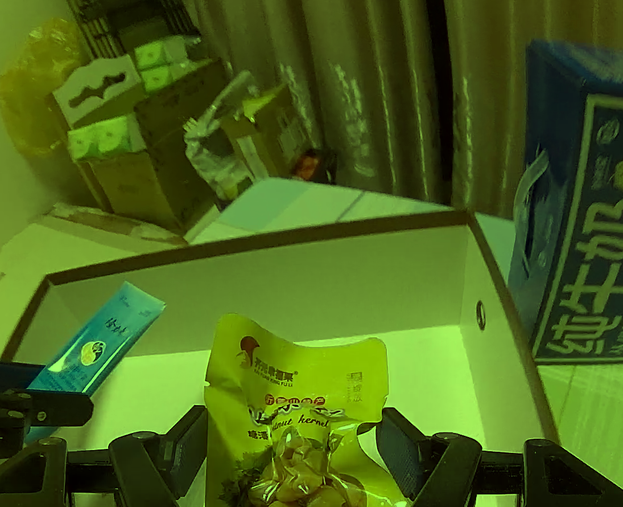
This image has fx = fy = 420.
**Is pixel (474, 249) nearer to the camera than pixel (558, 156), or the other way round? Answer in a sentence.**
The nearer to the camera, of pixel (558, 156) and pixel (474, 249), is pixel (558, 156).

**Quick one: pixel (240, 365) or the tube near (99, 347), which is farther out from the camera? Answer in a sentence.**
Checking the tube near (99, 347) against pixel (240, 365), the farther from the camera turns out to be the tube near (99, 347).

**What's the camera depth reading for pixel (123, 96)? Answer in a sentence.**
Seen from the camera, pixel (123, 96) lies at a depth of 119.0 cm.

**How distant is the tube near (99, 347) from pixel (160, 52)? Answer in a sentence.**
The 3D distance between pixel (160, 52) and the tube near (99, 347) comes to 120.1 cm.

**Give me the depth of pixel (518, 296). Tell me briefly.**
Pixel (518, 296) sits 31.7 cm from the camera.

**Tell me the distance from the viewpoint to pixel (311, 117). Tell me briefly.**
Measured from the camera, pixel (311, 117) is 160.2 cm away.

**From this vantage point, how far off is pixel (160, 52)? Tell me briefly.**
Pixel (160, 52) has a depth from the camera of 115.4 cm.

